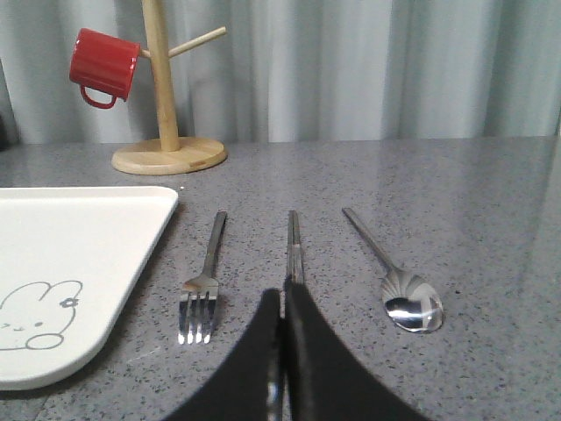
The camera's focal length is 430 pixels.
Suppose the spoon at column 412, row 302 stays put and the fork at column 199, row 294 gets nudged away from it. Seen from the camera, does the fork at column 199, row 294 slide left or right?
left

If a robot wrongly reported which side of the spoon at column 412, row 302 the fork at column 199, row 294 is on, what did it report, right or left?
right

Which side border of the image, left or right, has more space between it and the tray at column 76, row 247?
right

